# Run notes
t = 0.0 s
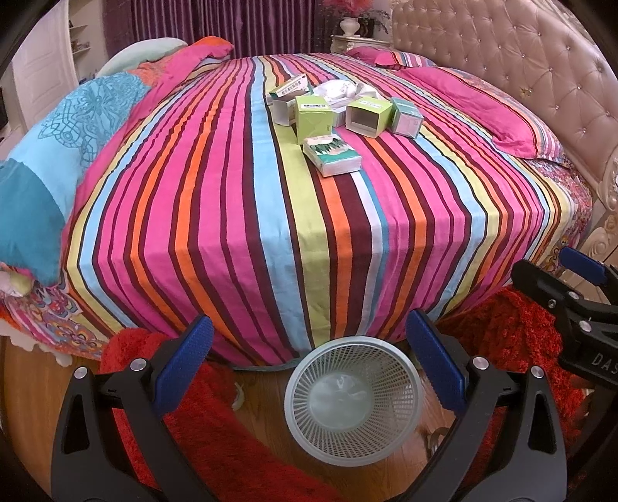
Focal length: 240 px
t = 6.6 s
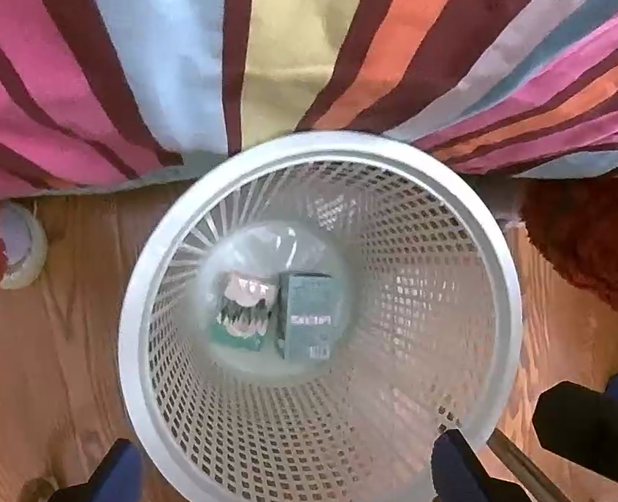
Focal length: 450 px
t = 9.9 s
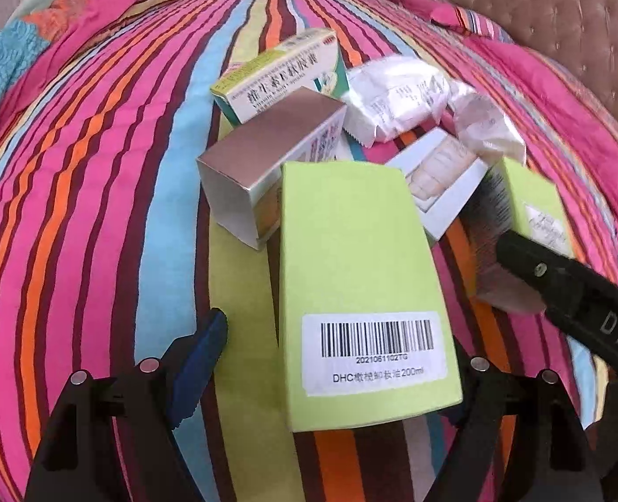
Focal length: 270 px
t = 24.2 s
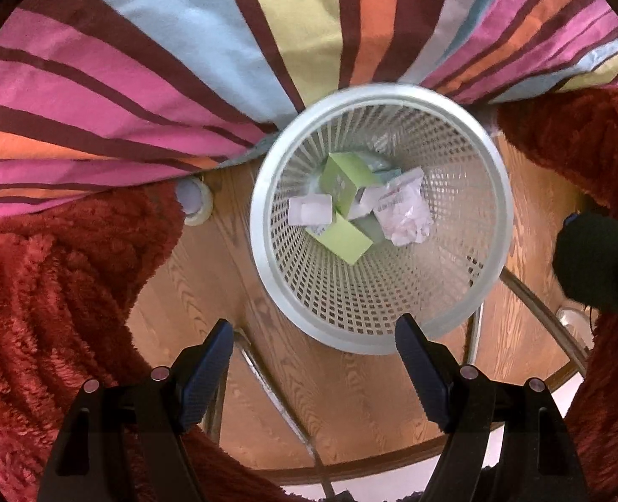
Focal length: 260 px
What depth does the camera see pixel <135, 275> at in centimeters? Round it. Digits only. 19
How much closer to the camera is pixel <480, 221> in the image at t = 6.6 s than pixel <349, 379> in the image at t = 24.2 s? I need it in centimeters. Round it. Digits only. 28
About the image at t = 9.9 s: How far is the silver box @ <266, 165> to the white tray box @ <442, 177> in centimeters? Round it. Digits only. 10
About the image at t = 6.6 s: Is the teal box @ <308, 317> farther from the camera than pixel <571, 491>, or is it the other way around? pixel <571, 491>
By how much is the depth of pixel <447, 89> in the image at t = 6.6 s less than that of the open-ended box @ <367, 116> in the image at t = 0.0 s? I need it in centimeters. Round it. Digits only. 16
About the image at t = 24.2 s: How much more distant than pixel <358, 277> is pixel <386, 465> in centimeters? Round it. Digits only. 26
